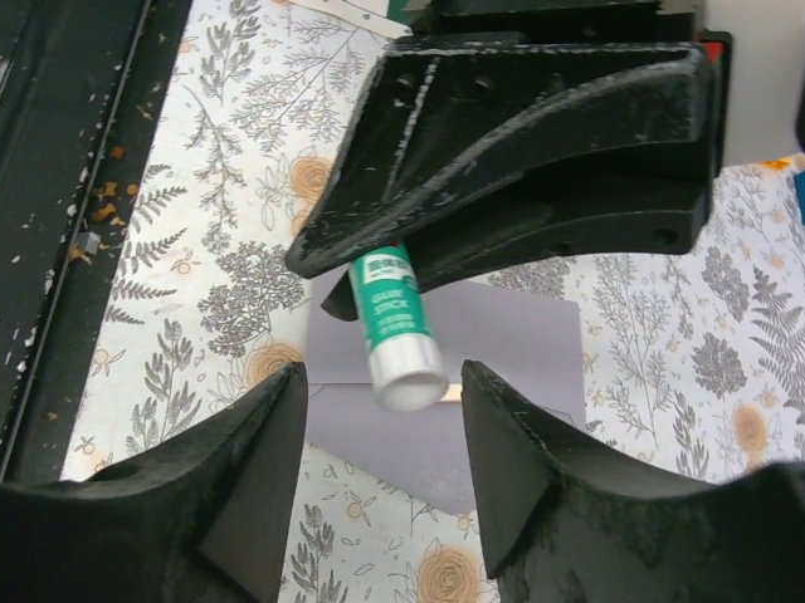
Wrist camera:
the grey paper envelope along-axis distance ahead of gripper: 17.3 cm
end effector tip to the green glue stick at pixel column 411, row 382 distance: 1.2 cm
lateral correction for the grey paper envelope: right
